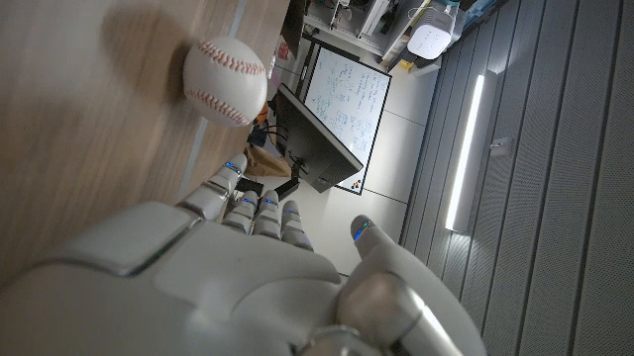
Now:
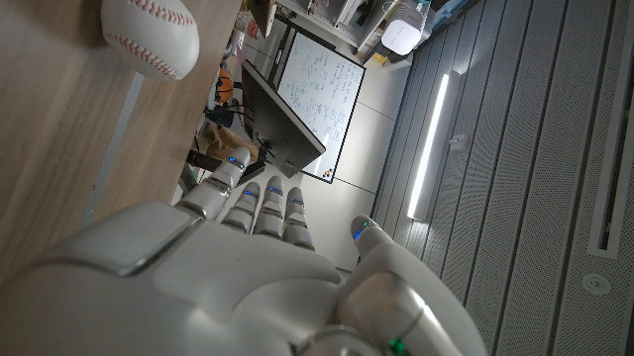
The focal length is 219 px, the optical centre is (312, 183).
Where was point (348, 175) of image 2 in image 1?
[377, 185]
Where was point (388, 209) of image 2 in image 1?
[422, 220]
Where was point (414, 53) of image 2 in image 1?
[443, 56]
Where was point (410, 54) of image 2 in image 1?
[439, 58]
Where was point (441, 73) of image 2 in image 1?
[474, 74]
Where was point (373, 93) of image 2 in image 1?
[401, 100]
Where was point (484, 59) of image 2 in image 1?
[526, 55]
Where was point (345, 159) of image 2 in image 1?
[373, 169]
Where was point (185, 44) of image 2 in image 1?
[256, 92]
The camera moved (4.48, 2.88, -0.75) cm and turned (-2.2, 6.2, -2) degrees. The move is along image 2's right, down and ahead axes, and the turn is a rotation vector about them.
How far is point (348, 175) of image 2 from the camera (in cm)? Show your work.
Match in image 1: (377, 185)
Lens distortion: small
Without the rotation = (377, 185) rotated by (2.2, -6.2, 2) degrees = (352, 178)
Parallax in x = 352 − 348 = 4 px, too small to triangulate
Depth ≈ 250.1 cm
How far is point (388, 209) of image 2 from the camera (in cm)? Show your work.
Match in image 1: (422, 220)
Lens distortion: small
Without the rotation = (422, 220) rotated by (2.2, -6.2, 2) degrees = (392, 213)
Parallax in x = 392 − 388 = 4 px, too small to triangulate
Depth ≈ 229.0 cm
